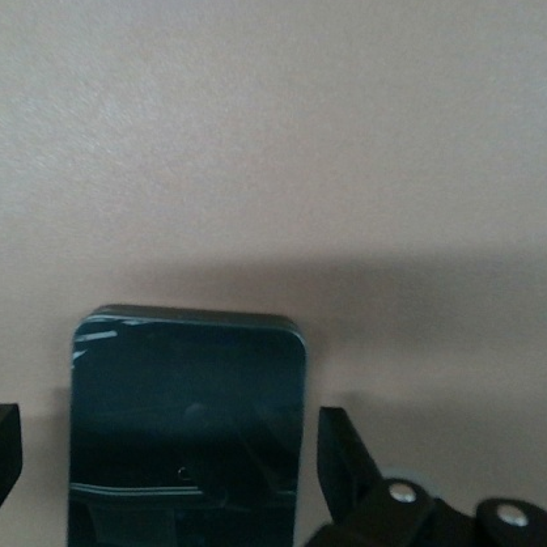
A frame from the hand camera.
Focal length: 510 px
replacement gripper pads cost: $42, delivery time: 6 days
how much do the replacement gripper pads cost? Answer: the replacement gripper pads cost $42.
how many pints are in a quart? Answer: two pints
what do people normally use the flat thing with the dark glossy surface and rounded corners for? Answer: it looks like a phone, so it's for calls, messages and apps.
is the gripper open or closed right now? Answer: it's open
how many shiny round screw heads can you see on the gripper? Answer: there are two shiny screw heads.
